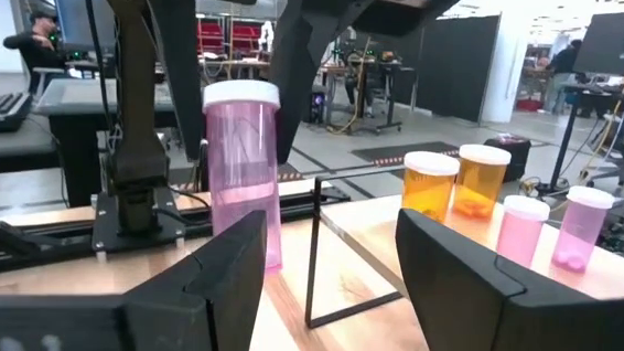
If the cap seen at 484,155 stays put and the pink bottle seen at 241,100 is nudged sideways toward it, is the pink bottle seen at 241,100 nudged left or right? Right.
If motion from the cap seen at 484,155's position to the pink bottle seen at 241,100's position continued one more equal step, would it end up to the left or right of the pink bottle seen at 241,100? Left.
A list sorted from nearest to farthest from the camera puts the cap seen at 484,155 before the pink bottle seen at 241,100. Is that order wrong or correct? Wrong.
